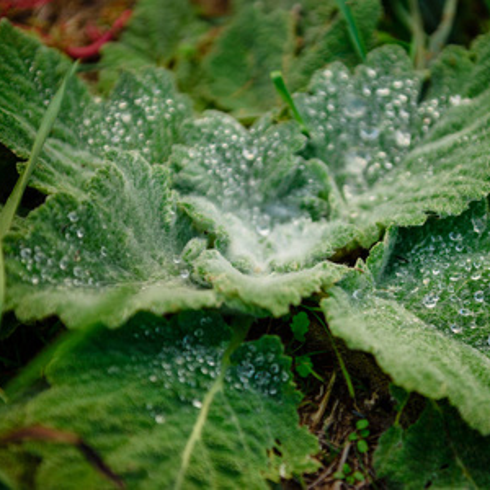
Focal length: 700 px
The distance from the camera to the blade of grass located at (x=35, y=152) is 31 cm.
